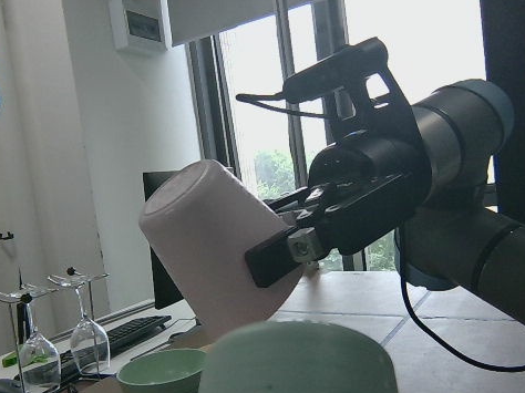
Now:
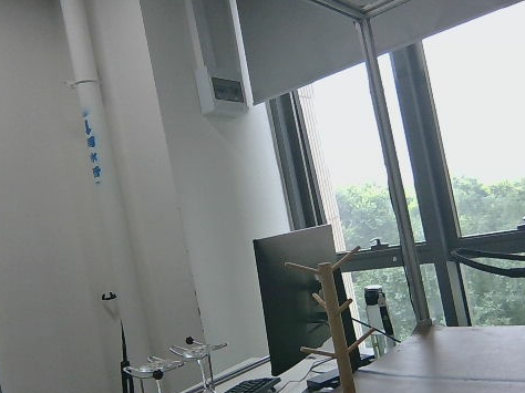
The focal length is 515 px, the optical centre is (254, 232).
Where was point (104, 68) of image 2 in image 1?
out of view
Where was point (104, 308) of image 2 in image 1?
[1, 248]
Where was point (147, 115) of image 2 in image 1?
[53, 44]
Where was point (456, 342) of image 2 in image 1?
[337, 283]
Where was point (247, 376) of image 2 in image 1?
[139, 315]
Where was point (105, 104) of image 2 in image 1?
[7, 28]
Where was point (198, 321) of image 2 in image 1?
[101, 265]
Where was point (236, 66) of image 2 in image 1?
[155, 3]
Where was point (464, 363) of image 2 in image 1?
[338, 301]
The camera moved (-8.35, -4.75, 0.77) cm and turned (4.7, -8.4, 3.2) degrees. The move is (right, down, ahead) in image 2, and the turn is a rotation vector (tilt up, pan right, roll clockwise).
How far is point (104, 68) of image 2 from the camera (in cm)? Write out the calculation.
Match in image 1: out of view, so can't triangulate
Estimated depth ~ 275.6 cm
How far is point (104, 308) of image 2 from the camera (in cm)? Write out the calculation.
Match in image 1: (1, 248)
Lens distortion: small
With the camera's turn undone = (1, 248) rotated by (-4.7, 8.4, -3.2) degrees = (90, 300)
Disparity in x = 90 - 104 = -14 px
Pixels from centre = 90 - 254 = -164 px
Depth = (focal length * move right - pixels from centre * move ahead) / disparity = (515 * (-8.35) - (-164) * 0.77) / (-14) = (-4300.25 - (-126.28)) / (-14) = -4173.97 / (-14) = 298.1 cm
